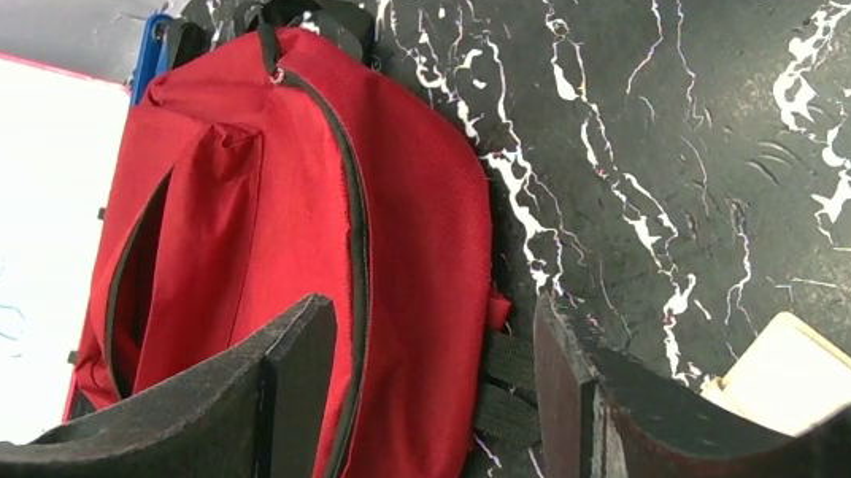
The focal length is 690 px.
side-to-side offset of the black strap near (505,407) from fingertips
right 3.0cm
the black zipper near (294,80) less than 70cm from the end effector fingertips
yes
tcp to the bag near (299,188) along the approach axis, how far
about 20.7cm
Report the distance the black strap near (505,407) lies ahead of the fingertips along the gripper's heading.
about 8.3cm
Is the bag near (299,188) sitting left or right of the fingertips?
left
